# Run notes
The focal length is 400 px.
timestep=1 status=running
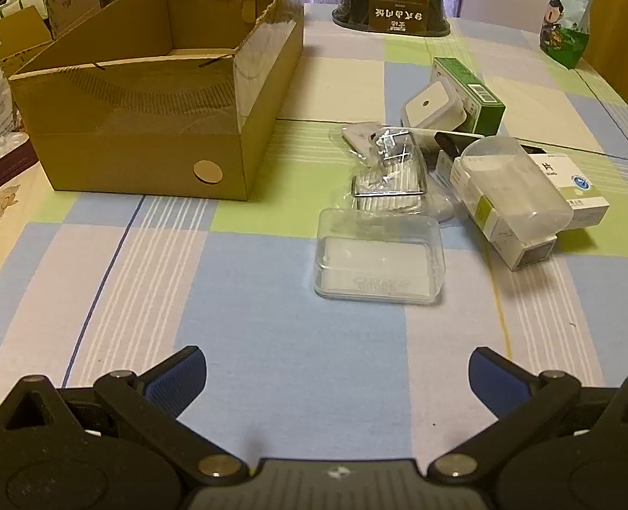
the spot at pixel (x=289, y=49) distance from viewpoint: 433 mm
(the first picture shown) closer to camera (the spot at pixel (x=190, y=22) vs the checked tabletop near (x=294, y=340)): the checked tabletop near (x=294, y=340)
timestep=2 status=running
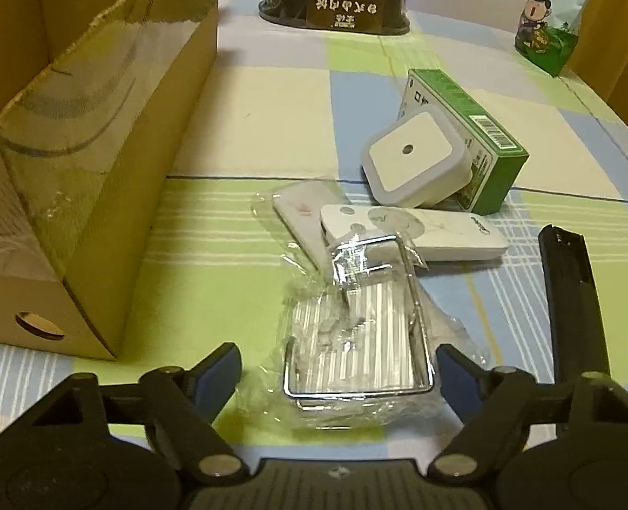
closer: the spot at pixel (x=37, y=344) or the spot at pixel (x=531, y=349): the spot at pixel (x=37, y=344)
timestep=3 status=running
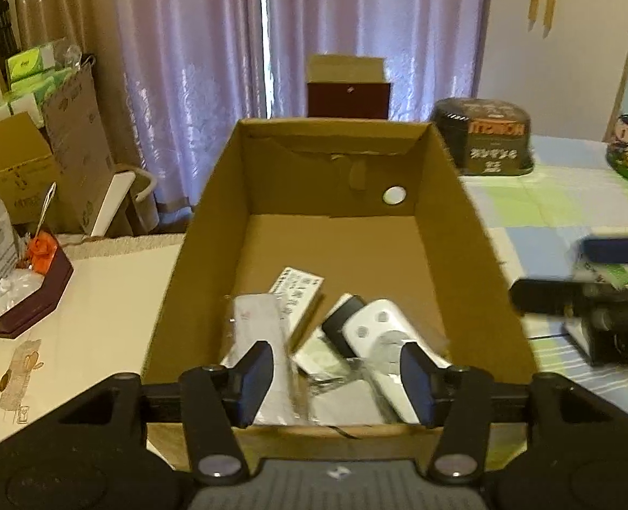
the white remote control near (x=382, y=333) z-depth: 271 mm
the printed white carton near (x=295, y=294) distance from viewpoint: 365 mm
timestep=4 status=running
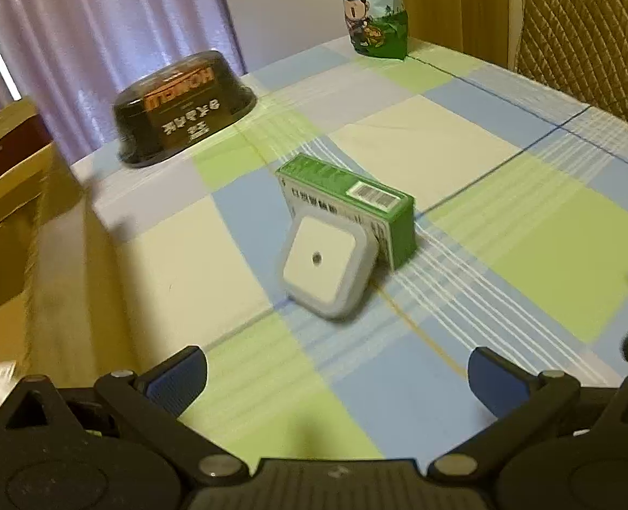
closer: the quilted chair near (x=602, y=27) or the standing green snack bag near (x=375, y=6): the standing green snack bag
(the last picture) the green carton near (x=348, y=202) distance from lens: 278 mm
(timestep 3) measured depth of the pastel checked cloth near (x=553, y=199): 529 mm
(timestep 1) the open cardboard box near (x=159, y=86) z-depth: 250 mm
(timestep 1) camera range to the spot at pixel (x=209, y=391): 225 mm
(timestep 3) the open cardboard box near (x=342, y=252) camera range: 447 mm
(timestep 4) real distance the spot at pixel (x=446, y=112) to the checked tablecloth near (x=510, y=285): 260 mm
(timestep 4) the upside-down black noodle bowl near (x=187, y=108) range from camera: 479 mm
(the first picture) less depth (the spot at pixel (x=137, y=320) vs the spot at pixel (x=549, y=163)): the spot at pixel (x=137, y=320)
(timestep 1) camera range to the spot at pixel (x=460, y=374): 232 mm
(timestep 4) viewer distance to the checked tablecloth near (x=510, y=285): 264 mm
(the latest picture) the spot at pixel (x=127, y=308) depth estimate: 328 mm
